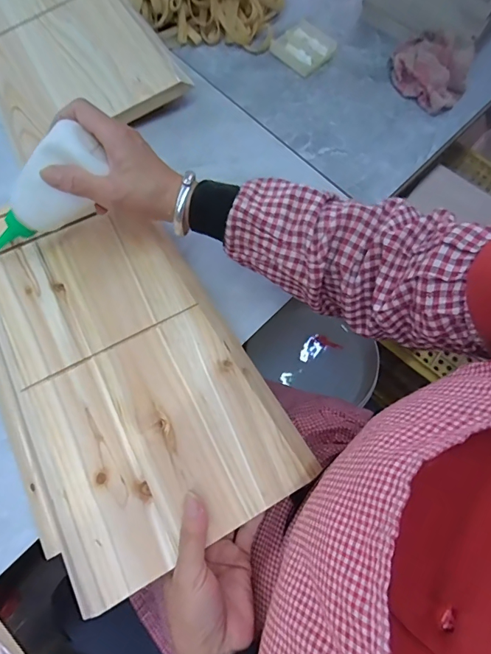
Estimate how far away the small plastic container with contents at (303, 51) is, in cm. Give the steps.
Edge pixels: (285, 31), (326, 62)
True span: about 7.3 cm
Apparent span = sqrt((326 - 285)^2 + (62 - 31)^2) = 51 px
Focal length: about 410 px
Distance from the camera = focal length * true span / apparent span = 410 * 7.3 / 51 = 58.7 cm
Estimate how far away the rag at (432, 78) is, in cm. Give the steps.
Edge pixels: (389, 61), (472, 61)
True span: about 11.3 cm
Apparent span = 472 - 389 = 83 px
Distance from the camera = focal length * true span / apparent span = 410 * 11.3 / 83 = 55.8 cm
